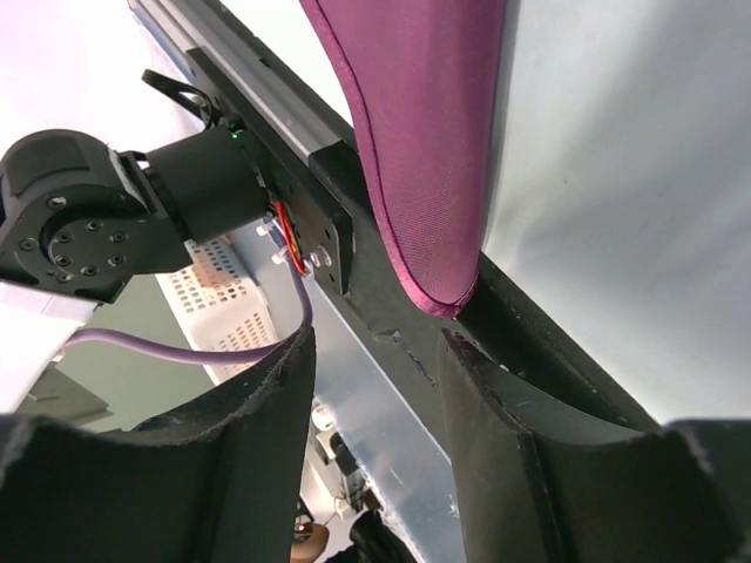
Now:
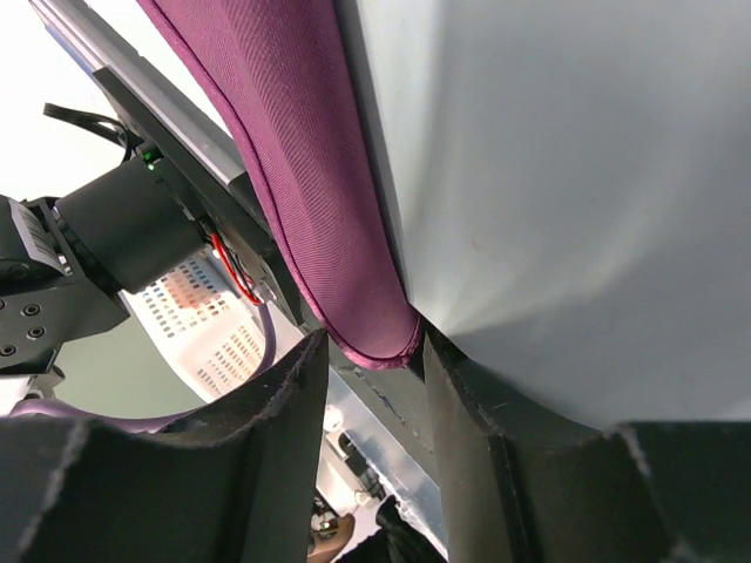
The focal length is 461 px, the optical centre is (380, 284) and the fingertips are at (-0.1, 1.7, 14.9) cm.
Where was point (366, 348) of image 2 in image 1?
[431, 290]
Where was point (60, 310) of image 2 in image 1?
[141, 242]
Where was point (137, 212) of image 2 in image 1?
[218, 171]
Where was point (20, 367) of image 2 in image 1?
[93, 292]
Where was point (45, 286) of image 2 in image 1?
[134, 218]
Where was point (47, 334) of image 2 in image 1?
[125, 263]
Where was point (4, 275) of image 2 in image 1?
[105, 201]
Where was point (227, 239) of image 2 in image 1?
[289, 209]
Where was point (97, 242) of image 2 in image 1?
[185, 189]
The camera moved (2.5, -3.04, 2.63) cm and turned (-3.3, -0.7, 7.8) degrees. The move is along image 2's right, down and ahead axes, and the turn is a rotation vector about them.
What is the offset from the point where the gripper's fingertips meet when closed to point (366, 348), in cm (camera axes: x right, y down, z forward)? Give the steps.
In image 1: (431, 290)
Lens distortion: small
With the camera's turn undone = (431, 290) rotated by (3.3, 0.7, -7.8) degrees = (435, 256)
Shift in y = 256 - 348 = -92 px
Pixels from centre = 256 - 284 = -28 px
Depth = (focal length * move down - pixels from centre * move ahead) / shift = (461 * (-3.04) - (-28) * 2.63) / (-92) = (-1401.44 - (-73.64)) / (-92) = -1327.8 / (-92) = 14.4 cm
Right of the camera = (x - centre x) * depth / focal length = (366 - 380) * 14.4 / 461 = -0.4 cm
Down from the camera = (y - centre y) * depth / focal length = (348 - 284) * 14.4 / 461 = 2.0 cm
From the fingertips = (right, down, depth) - fingertips = (-0.4, 2.0, 14.4) - (-0.1, 1.7, 14.9) = (-0.3, 0.3, -0.5) cm
Between the fingers? yes
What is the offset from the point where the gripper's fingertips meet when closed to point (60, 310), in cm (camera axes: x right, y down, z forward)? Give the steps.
In image 1: (141, 242)
Lens distortion: small
With the camera's turn undone = (141, 242) rotated by (3.3, 0.7, -7.8) degrees = (142, 248)
Shift in x = 142 - 60 = 82 px
Pixels from centre = 142 - 380 = -238 px
Depth = (focal length * move right - pixels from centre * move ahead) / shift = (461 * 2.5 - (-238) * 2.63) / 82 = (1152.5 - (-625.94)) / 82 = 1778.44 / 82 = 21.7 cm
Right of the camera ≈ -15.3 cm
Down from the camera ≈ 1.2 cm
From the fingertips = (right, down, depth) - fingertips = (-15.3, 1.2, 21.7) - (-0.1, 1.7, 14.9) = (-15.2, -0.5, 6.8) cm
Between the fingers? no
